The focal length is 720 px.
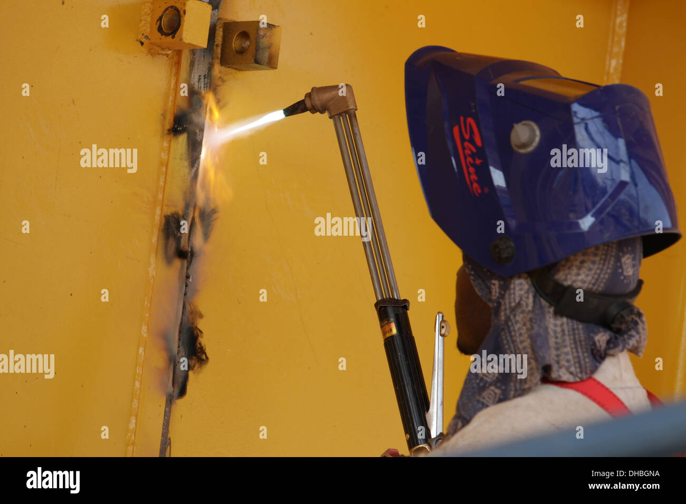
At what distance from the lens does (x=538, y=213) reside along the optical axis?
908 millimetres

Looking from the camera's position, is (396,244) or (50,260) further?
(396,244)

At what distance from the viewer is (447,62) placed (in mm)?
1041

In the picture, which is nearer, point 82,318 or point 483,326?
point 483,326

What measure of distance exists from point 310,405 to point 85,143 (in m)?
0.77

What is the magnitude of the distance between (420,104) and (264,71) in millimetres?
537

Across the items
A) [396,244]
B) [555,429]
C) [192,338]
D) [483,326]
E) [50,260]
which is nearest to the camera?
[555,429]

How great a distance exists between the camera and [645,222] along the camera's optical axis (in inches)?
34.6

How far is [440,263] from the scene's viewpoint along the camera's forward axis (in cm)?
190

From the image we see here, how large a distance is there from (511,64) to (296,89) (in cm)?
66

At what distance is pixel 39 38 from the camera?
118 cm

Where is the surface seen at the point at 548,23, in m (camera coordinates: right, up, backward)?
(0.58, 0.65, -2.05)

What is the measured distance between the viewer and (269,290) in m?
1.58

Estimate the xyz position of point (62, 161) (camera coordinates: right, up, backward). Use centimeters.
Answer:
(-48, 15, -123)

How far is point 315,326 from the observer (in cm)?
166

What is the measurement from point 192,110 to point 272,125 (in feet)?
0.69

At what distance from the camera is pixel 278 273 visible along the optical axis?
5.22 feet

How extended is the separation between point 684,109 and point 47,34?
1.61 m

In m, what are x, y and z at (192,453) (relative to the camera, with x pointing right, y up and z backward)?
(-0.31, -0.42, -1.49)

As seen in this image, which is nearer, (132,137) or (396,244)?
(132,137)

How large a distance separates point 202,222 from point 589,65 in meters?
1.35

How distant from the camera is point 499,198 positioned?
93cm

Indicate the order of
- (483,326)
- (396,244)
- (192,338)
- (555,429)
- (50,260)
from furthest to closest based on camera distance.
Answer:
1. (396,244)
2. (192,338)
3. (50,260)
4. (483,326)
5. (555,429)
